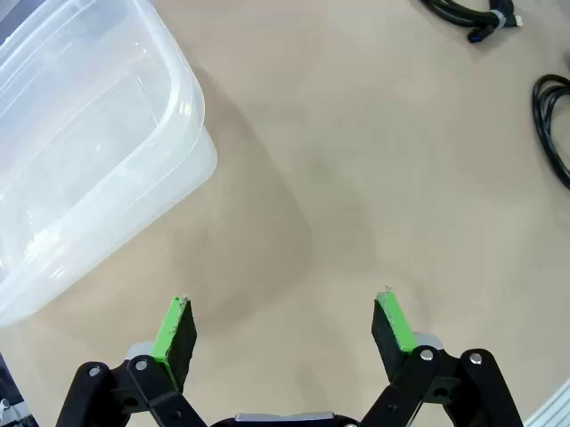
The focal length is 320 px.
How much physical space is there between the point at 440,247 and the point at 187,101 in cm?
20.5

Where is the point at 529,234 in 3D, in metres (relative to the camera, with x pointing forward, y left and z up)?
(0.221, -0.212, -0.011)

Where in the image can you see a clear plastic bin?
(88, 133)

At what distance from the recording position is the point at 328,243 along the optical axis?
0.795 ft

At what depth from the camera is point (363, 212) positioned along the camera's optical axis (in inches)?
9.51

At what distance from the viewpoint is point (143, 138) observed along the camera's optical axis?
0.261 m

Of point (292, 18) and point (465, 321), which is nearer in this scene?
point (465, 321)

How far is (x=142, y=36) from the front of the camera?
0.254 m

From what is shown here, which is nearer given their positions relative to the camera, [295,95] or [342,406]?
[342,406]

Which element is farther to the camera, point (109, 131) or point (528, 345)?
point (109, 131)

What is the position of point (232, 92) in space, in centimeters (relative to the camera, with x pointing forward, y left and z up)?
(26.5, 4.5, 11.2)

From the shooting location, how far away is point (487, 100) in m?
0.237

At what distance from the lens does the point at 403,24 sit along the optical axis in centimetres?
25.3

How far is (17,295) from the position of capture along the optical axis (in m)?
0.164

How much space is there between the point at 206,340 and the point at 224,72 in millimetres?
233

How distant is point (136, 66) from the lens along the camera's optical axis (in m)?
0.267

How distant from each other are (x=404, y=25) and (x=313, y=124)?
0.465 ft

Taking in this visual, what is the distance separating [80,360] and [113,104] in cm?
25.8
